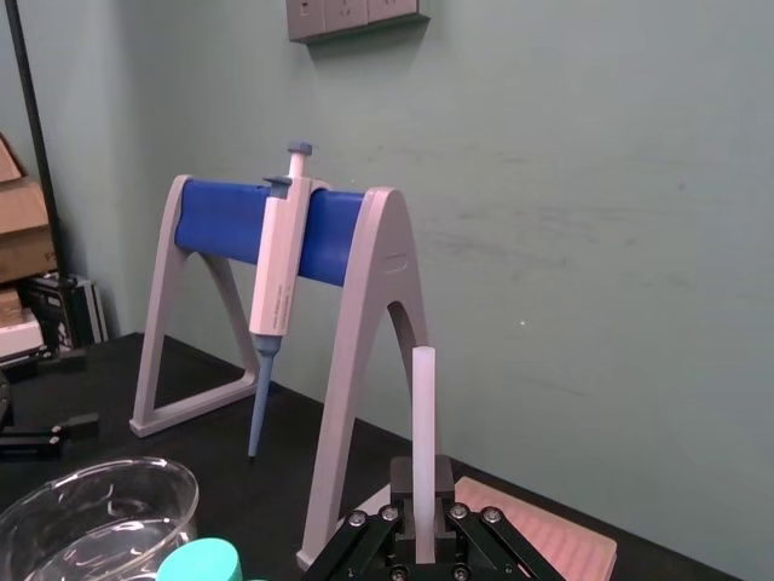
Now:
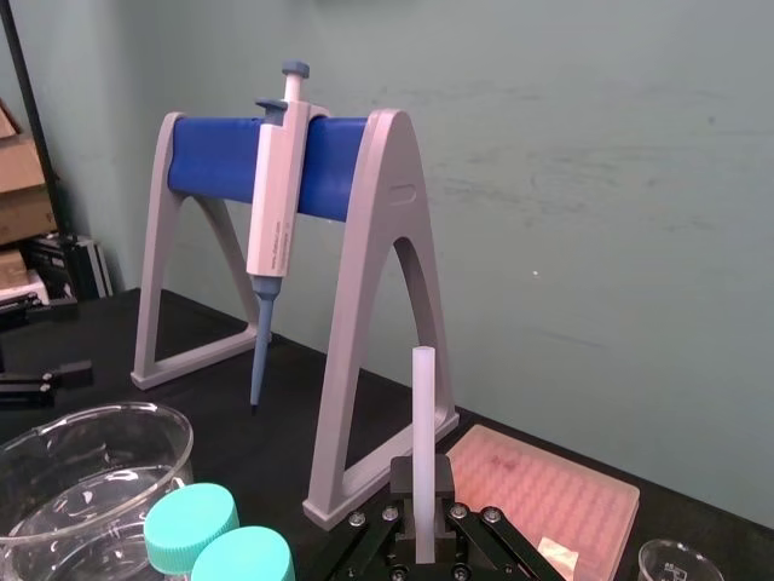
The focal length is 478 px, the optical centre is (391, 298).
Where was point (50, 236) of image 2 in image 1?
[47, 276]
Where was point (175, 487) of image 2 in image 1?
[181, 542]
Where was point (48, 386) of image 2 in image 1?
[58, 439]
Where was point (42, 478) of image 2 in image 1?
[53, 531]
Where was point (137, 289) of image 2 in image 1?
[137, 337]
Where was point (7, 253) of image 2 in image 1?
[5, 292]
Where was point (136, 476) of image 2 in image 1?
[141, 526]
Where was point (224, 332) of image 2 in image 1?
[221, 379]
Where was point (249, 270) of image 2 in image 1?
[252, 329]
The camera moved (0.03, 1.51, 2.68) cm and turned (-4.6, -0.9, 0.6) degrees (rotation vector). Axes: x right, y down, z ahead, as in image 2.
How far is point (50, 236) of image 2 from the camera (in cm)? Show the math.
Same point in image 1: (47, 276)
Lens distortion: small
Without the rotation = (47, 276) rotated by (4.6, 0.9, -0.6) degrees = (56, 241)
Disparity in x = 56 - 50 = 6 px, too small to triangulate
Estimated depth ≈ 152.2 cm
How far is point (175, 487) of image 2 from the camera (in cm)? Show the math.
Same point in image 1: (181, 542)
Lens distortion: small
Without the rotation = (181, 542) rotated by (4.6, 0.9, -0.6) degrees = (200, 496)
Disparity in x = 200 - 175 = 25 px
Pixels from centre = 200 - 391 = -191 px
Depth = (focal length · move right - pixels from centre · move ahead) / disparity = (478 · 0.03 - (-191) · 2.68) / 25 = (14.34 - (-511.88)) / 25 = 526.22 / 25 = 21.0 cm
